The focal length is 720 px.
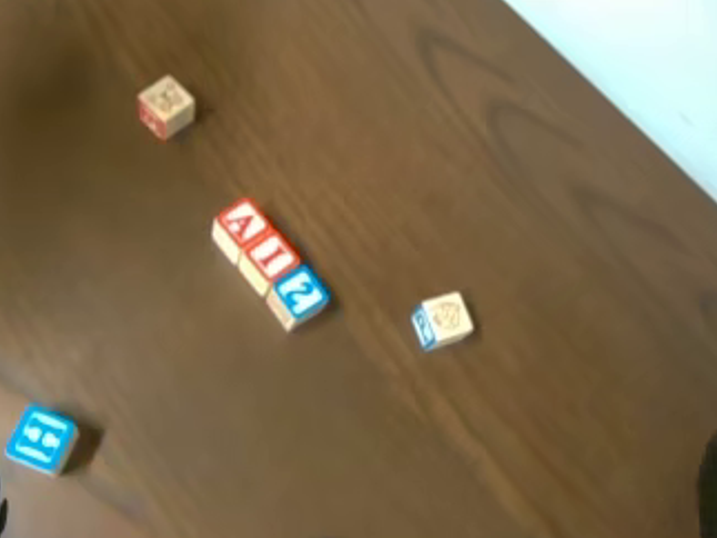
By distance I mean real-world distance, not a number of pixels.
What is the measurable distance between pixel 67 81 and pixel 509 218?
1.204ft

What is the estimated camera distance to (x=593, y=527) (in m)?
0.518

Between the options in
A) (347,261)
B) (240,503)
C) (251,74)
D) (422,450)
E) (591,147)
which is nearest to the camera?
(240,503)

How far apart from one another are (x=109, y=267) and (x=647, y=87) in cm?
49.7

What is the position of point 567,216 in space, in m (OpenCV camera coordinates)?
(0.175, -0.044, 0.607)

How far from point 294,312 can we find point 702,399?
331 mm

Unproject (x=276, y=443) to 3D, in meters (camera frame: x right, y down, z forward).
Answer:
(-0.055, 0.115, 0.486)

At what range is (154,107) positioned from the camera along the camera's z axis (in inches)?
20.31

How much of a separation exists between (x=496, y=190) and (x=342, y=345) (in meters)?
0.191

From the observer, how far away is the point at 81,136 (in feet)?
1.734

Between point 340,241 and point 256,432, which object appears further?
point 340,241

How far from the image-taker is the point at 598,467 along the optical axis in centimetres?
53.4

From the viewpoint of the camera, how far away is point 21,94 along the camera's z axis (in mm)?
529

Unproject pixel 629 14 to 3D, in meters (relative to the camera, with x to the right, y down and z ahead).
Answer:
(0.241, -0.226, 0.632)

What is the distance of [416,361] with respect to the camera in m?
0.529

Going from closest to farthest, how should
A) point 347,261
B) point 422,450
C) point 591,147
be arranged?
1. point 422,450
2. point 347,261
3. point 591,147

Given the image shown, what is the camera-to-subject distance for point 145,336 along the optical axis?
490 millimetres

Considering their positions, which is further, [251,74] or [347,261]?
[251,74]

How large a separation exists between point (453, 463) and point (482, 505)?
0.033 metres

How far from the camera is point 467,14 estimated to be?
26.15 inches

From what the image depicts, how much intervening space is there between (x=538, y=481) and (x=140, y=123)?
1.291 ft

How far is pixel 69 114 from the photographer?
53.3 centimetres
